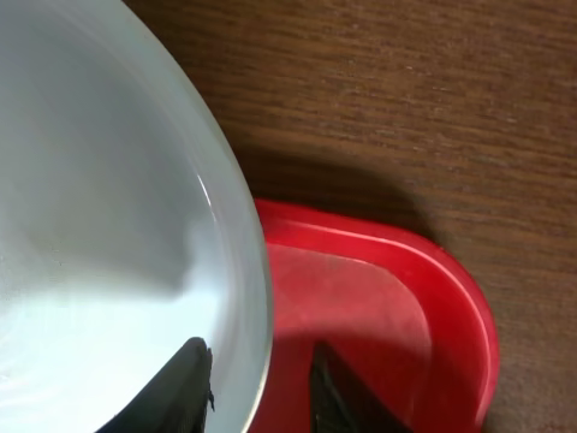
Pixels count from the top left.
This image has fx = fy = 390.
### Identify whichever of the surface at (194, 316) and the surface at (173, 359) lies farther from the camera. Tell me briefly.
It's the surface at (194, 316).

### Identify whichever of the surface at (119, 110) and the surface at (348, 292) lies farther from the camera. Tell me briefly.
It's the surface at (348, 292).

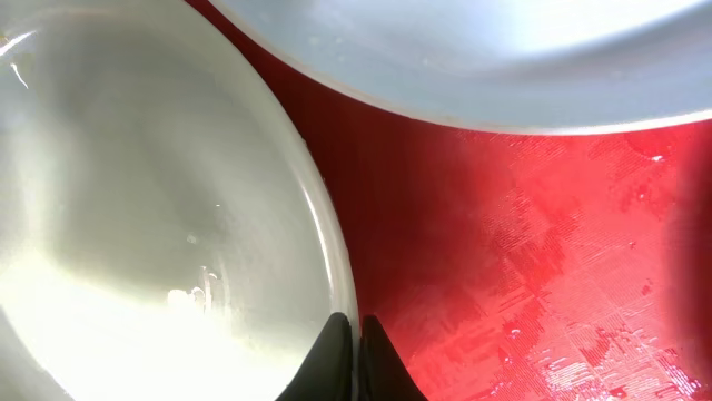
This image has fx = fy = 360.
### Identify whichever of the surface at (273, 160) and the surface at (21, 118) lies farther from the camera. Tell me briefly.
It's the surface at (21, 118).

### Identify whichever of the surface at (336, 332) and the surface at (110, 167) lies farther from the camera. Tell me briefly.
It's the surface at (110, 167).

